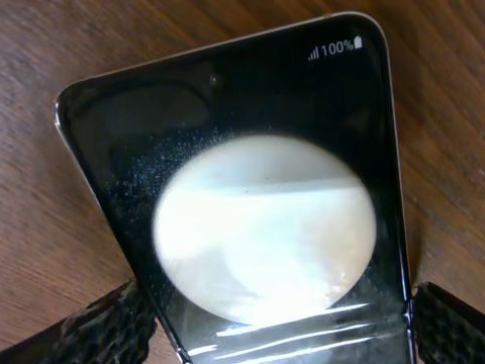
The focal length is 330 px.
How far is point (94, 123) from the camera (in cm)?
7.1
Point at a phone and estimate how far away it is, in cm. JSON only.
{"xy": [286, 84], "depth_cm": 7.0}
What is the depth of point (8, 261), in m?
0.092
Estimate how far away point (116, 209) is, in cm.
7.8
